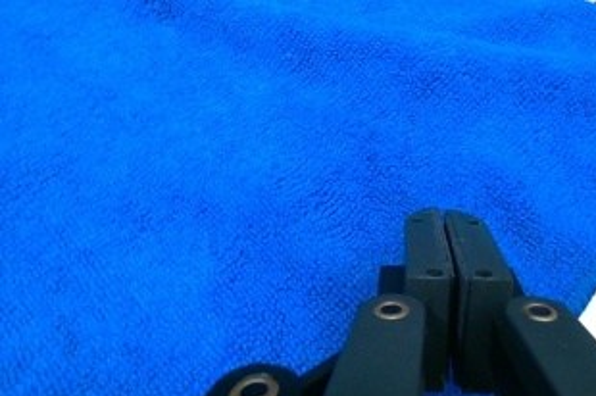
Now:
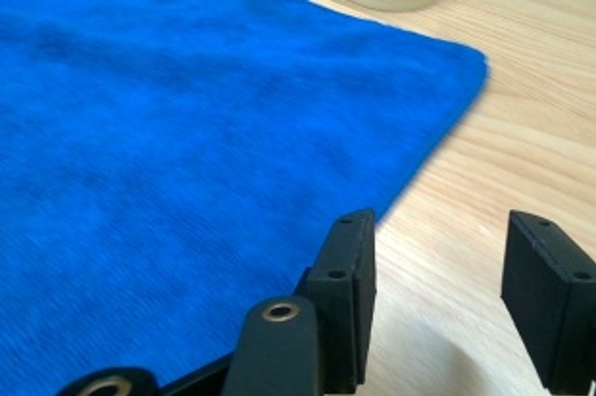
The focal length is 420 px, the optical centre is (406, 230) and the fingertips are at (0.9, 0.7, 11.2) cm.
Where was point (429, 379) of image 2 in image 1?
out of view
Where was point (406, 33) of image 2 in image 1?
out of view
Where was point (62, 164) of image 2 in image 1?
[170, 181]
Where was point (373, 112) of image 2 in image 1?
[564, 140]
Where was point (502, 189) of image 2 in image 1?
out of view
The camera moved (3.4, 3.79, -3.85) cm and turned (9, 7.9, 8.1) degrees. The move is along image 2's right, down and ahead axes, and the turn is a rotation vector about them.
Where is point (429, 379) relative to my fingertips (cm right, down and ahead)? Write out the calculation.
Match in image 1: out of view, so can't triangulate
Depth by eye ≈ 13.8 cm
Right of the camera = (x - centre x) * depth / focal length = (429 - 406) * 13.8 / 420 = 0.8 cm
Down from the camera = (y - centre y) * depth / focal length = (379 - 230) * 13.8 / 420 = 4.9 cm
Offset = (right, down, depth) - fingertips = (0.8, 4.9, 13.8) - (0.9, 0.7, 11.2) = (-0.1, 4.2, 2.6) cm
Between the fingers? no
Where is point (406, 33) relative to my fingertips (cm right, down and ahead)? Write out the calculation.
Match in image 1: out of view, so can't triangulate
Depth by eye ≈ 23.6 cm
Right of the camera = (x - centre x) * depth / focal length = (406 - 406) * 23.6 / 420 = 0.0 cm
Down from the camera = (y - centre y) * depth / focal length = (33 - 230) * 23.6 / 420 = -11.1 cm
Offset = (right, down, depth) - fingertips = (0.0, -11.1, 23.6) - (0.9, 0.7, 11.2) = (-0.9, -11.8, 12.4) cm
Between the fingers? no
